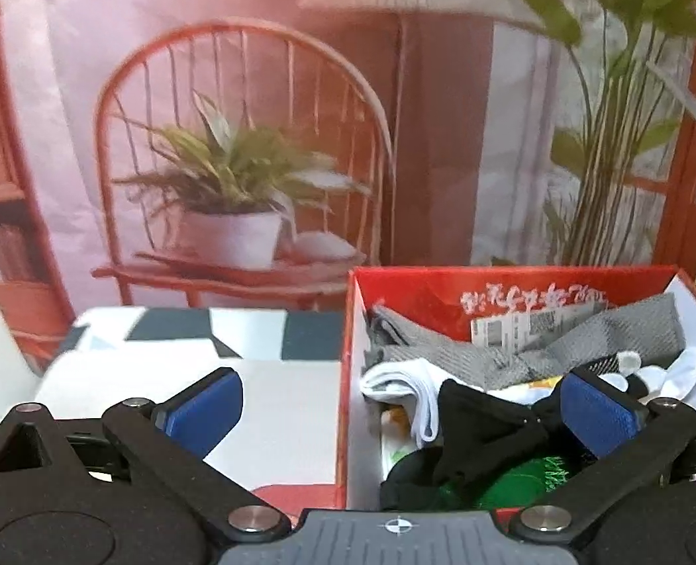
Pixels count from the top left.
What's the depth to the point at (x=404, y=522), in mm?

Approximately 62 millimetres.

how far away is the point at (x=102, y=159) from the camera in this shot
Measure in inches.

Approximately 24.3 inches.

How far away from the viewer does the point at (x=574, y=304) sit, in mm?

Approximately 412 millimetres.

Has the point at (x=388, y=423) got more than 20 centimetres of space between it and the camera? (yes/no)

Yes.

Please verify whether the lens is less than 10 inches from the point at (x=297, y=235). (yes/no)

No.

